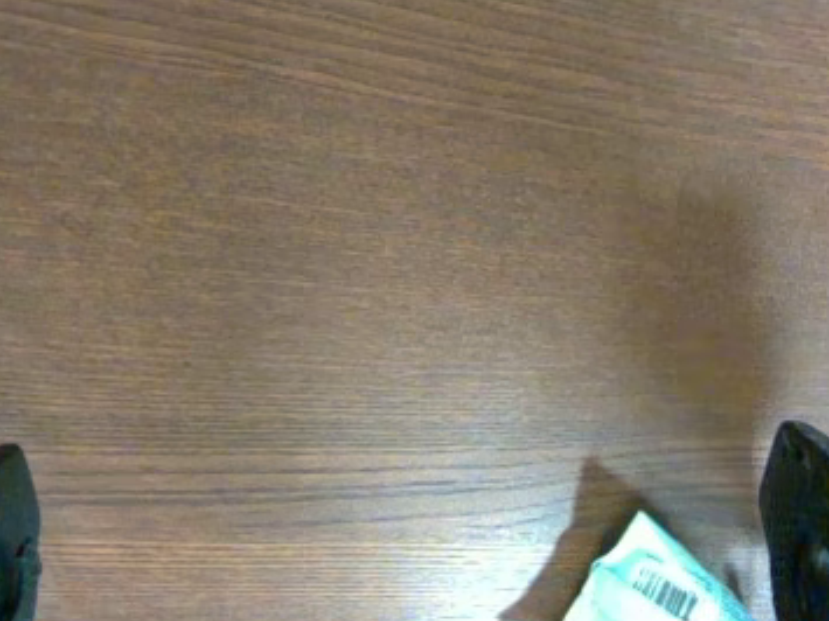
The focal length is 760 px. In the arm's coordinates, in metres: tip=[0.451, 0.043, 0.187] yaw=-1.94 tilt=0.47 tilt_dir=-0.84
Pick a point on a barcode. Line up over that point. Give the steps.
Barcode: at (671, 598)
Spot straight below the gripper: (261, 285)
Gap right in the picture ≈ 0.167 m
Gap up in the picture ≈ -0.134 m
Picture right, in the arm's axes = (cos(yaw), sin(yaw)) = (cos(-1.94), sin(-1.94)) = (-0.361, -0.933)
Picture up, in the arm's axes = (-sin(yaw), cos(yaw)) = (0.933, -0.361)
Move = gap right * picture right + gap up * picture up = 0.167 * (-0.361, -0.933) + (-0.134) * (0.933, -0.361) = (-0.185, -0.107) m
Target = tip + move = (0.451, 0.043) + (-0.185, -0.107) = (0.266, -0.064) m
Distance to move = sqrt((-0.185)^2 + (-0.107)^2) = 0.214 m
Lined up before moving (within 0.02 m)? 0.214 >= 0.02, so no
